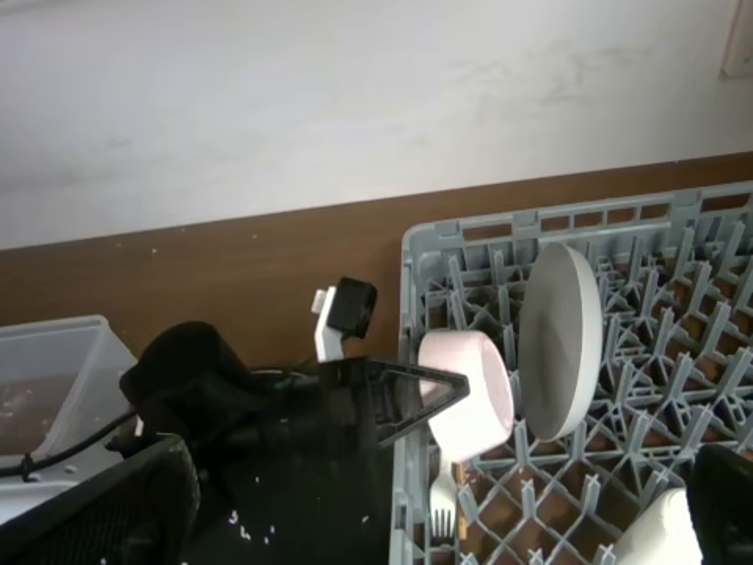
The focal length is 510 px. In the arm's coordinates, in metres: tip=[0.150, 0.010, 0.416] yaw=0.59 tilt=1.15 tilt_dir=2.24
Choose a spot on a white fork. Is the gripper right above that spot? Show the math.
White fork: at (444, 487)
Where the gripper would land: below the picture
Gap right in the picture ≈ -0.061 m
Gap up in the picture ≈ 0.139 m
Picture right, in the arm's axes = (cos(yaw), sin(yaw)) = (cos(0.59), sin(0.59)) = (0.831, 0.556)
Picture up, in the arm's axes = (-sin(yaw), cos(yaw)) = (-0.556, 0.831)
Move = gap right * picture right + gap up * picture up = -0.061 * (0.831, 0.556) + 0.139 * (-0.556, 0.831) = (-0.128, 0.082) m
Target = tip + move = (0.150, 0.010) + (-0.128, 0.082) = (0.022, 0.092) m
Distance to move = sqrt((-0.128)^2 + 0.082^2) = 0.152 m
Lined up (within 0.02 m)? 0.152 >= 0.02, so no
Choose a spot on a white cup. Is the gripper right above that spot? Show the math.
White cup: at (472, 426)
Where the gripper would land: below the picture
Gap right in the picture ≈ -0.024 m
Gap up in the picture ≈ 0.169 m
Picture right, in the arm's axes = (cos(yaw), sin(yaw)) = (cos(0.59), sin(0.59)) = (0.831, 0.556)
Picture up, in the arm's axes = (-sin(yaw), cos(yaw)) = (-0.556, 0.831)
Move = gap right * picture right + gap up * picture up = -0.024 * (0.831, 0.556) + 0.169 * (-0.556, 0.831) = (-0.114, 0.127) m
Target = tip + move = (0.150, 0.010) + (-0.114, 0.127) = (0.036, 0.137) m
Distance to move = sqrt((-0.114)^2 + 0.127^2) = 0.171 m
Lined up (within 0.02 m)? 0.171 >= 0.02, so no
